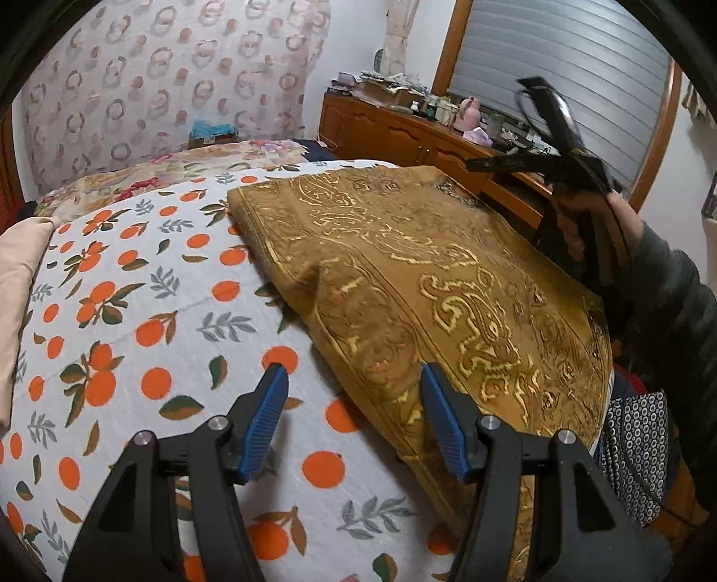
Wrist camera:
The depth of the spot at 318,167 is 14 inches.
Between the spot at 256,100 and the spot at 406,399, the nearer to the camera turns out to be the spot at 406,399.
Of the spot at 352,218 and the spot at 171,162, the shallower in depth is the spot at 352,218.
The vector from the spot at 318,167 to the spot at 171,162 has a length of 41 inches.
